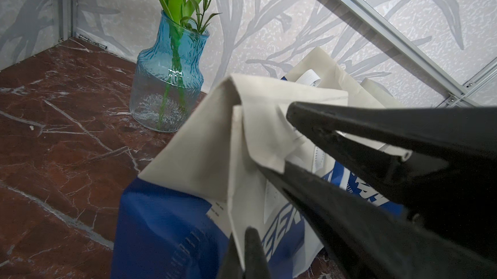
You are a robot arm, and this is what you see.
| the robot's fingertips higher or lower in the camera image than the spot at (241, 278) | higher |
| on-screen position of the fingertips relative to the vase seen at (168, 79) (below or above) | below |
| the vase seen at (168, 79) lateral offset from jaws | left 13.4 centimeters |
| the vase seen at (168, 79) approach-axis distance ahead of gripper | 27.8 centimeters |
